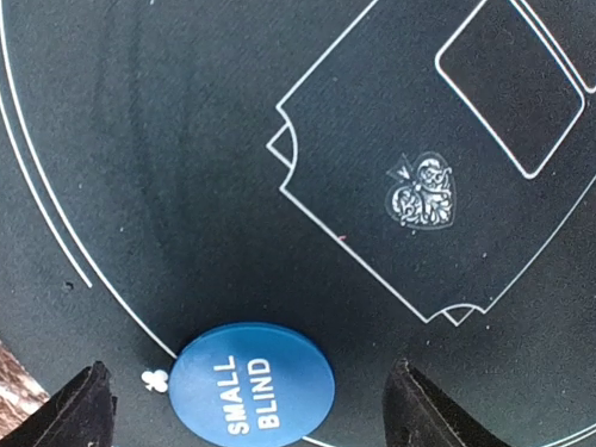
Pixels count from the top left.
Query: tcp to the blue disc at column 252, row 385 along the approach axis, how far
Result: 10 millimeters
